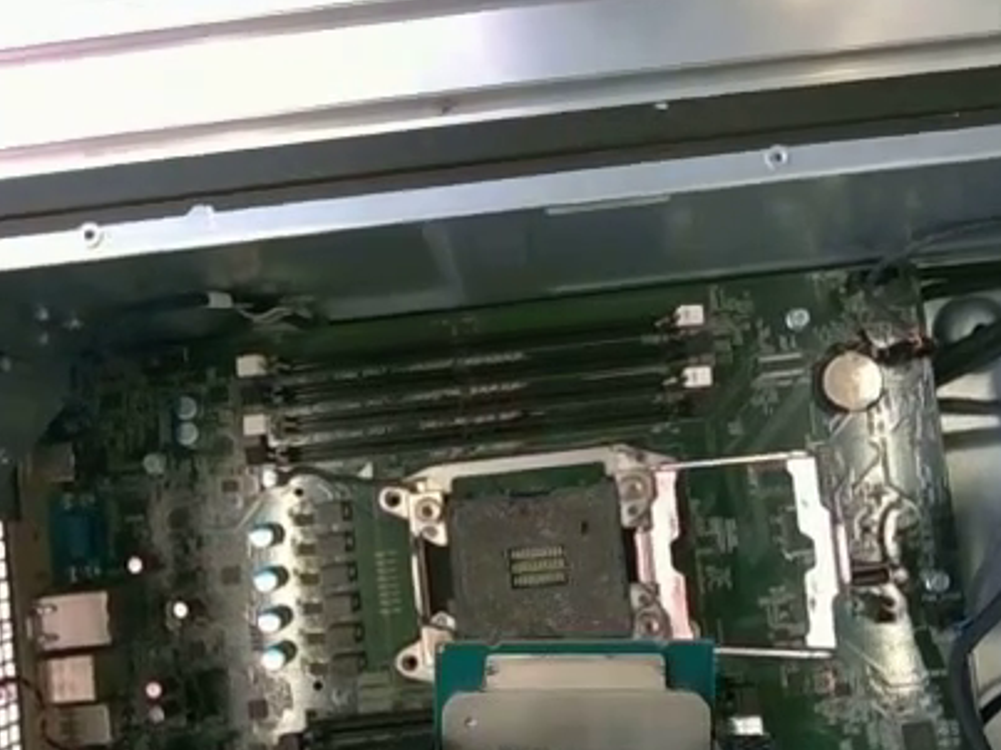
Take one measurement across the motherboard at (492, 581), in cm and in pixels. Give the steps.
Physical span ≈ 29.8 cm
Endpoints: (55, 590), (951, 572)
Span in the image = sqrt((951 - 55)^2 + (590 - 572)^2) = 896 px
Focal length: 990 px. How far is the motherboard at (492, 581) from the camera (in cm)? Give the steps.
Depth = focal length * physical span / span in the image = 990 * 29.8 / 896 = 32.9 cm
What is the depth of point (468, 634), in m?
0.332
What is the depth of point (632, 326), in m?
0.340
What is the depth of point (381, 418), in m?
0.340
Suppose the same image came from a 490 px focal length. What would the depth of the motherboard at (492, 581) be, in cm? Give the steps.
Depth = focal length * physical span / span in the image = 490 * 29.8 / 896 = 16.3 cm
